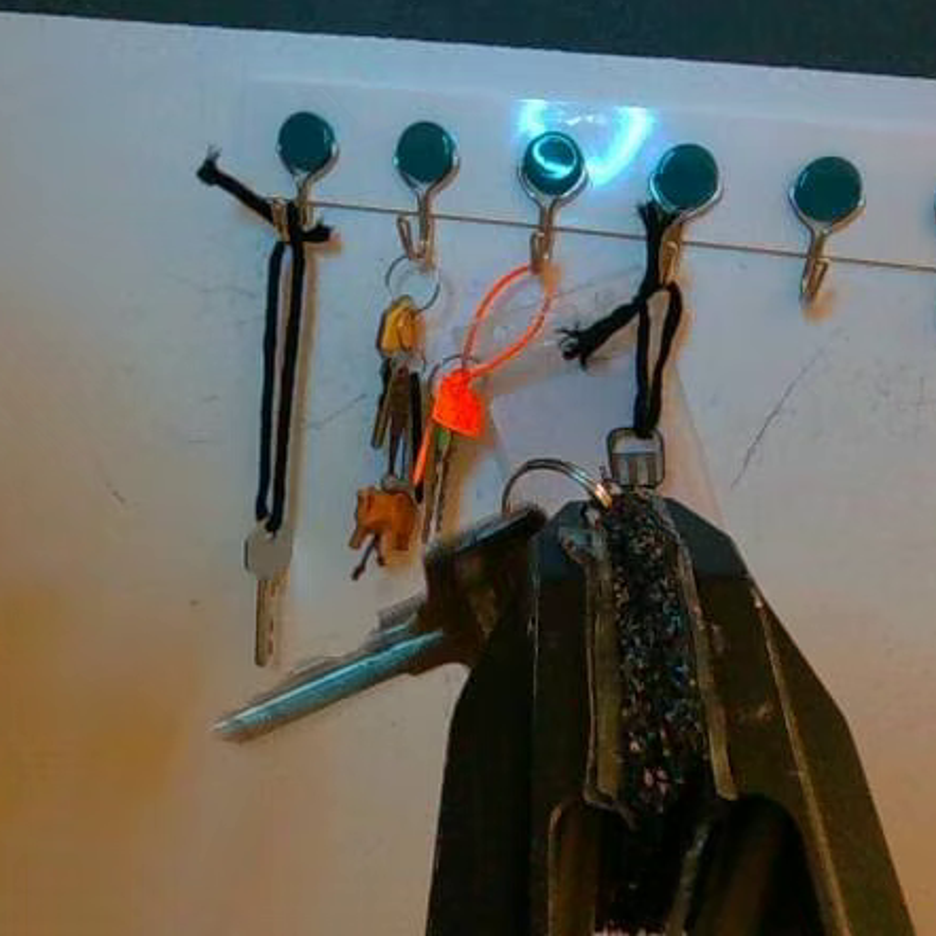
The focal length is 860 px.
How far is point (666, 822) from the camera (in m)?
0.07
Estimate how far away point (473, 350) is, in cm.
26.7
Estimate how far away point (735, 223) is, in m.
0.25
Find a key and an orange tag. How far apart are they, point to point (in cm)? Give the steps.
Key: at (265, 549), depth ≈ 29.5 cm
Orange tag: at (458, 407), depth ≈ 24.6 cm
Offset in the image plane ≈ 8.5 cm
Depth offset = 29.5 - 24.6 = 4.9 cm
Distance = sqrt(offset in the image plane^2 + depth offset^2) = sqrt(8.5^2 + 4.9^2) = 9.8 cm
